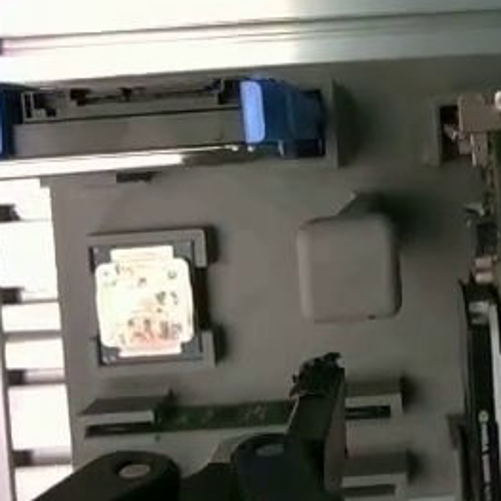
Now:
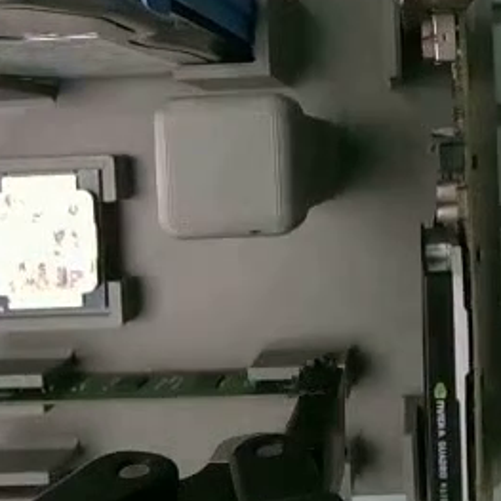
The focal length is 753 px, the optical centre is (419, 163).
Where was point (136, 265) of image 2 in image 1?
[221, 317]
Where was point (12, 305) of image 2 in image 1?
[122, 354]
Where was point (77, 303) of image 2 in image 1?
[176, 351]
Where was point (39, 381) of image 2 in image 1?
[150, 416]
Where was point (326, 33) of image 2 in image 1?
[373, 121]
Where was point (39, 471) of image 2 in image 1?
hidden
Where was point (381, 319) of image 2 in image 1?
[425, 353]
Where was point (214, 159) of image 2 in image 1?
[343, 269]
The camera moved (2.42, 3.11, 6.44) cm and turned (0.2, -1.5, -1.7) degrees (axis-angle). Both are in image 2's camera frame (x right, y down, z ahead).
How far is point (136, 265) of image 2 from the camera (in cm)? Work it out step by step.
In image 1: (221, 317)
Lens distortion: small
With the camera's turn undone = (221, 317) rotated by (-0.2, 1.5, 1.7) degrees = (237, 313)
Shift in x = 237 − 136 = 101 px
Pixels from centre = 237 − 419 = -182 px
Depth = (focal length × move right − pixels from centre × move ahead) / shift = (753 × 2.42 − (-182) × 6.44) / 101 = (1822.26 − (-1172.08)) / 101 = 2994.34 / 101 = 29.6 cm
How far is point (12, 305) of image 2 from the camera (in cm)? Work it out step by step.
In image 1: (122, 354)
Lens distortion: small
With the camera's turn undone = (122, 354) rotated by (-0.2, 1.5, 1.7) degrees = (139, 346)
Shift in x = 139 − 12 = 127 px
Pixels from centre = 139 − 419 = -280 px
Depth = (focal length × move right − pixels from centre × move ahead) / shift = (753 × 2.42 − (-280) × 6.44) / 127 = (1822.26 − (-1803.2)) / 127 = 3625.46 / 127 = 28.5 cm
